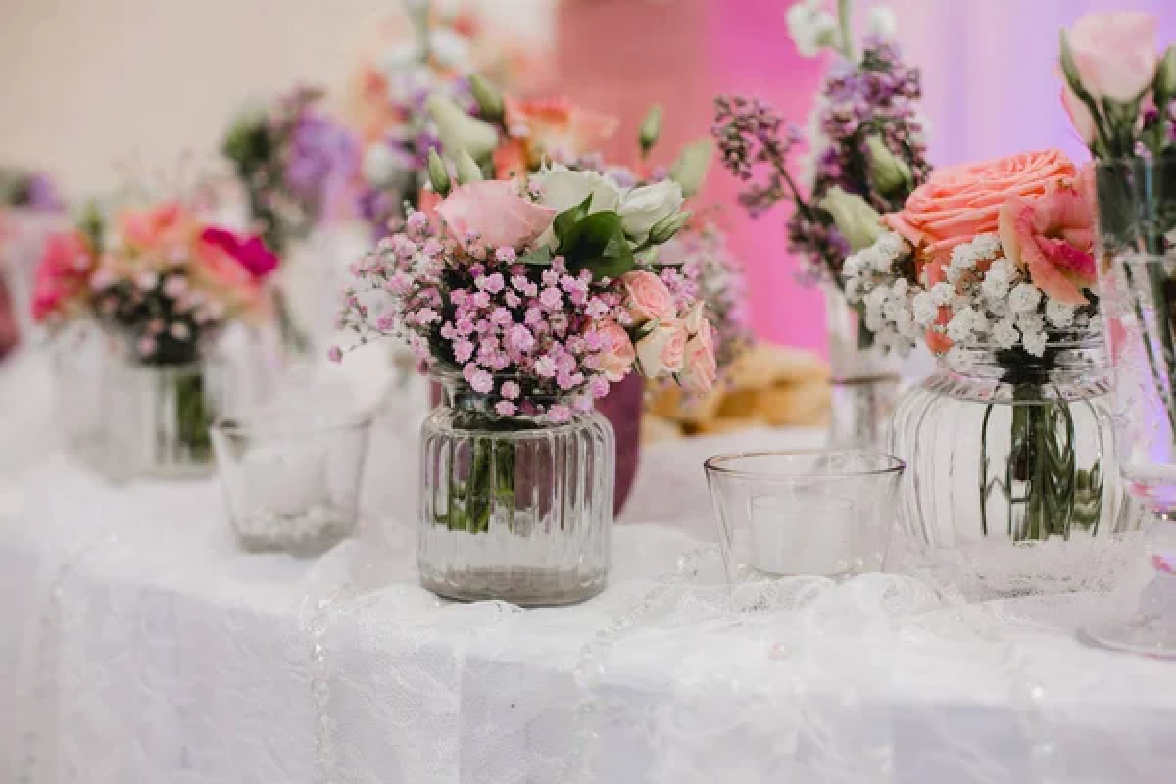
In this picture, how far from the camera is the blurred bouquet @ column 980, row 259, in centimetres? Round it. 80 centimetres.
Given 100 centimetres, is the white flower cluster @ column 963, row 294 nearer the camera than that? Yes.
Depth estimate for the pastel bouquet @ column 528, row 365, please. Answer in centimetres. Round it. 80 centimetres.
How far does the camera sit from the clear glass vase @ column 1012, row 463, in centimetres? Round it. 81 centimetres.
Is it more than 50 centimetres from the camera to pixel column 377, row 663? Yes.
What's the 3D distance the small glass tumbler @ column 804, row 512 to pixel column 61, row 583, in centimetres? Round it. 38 centimetres.
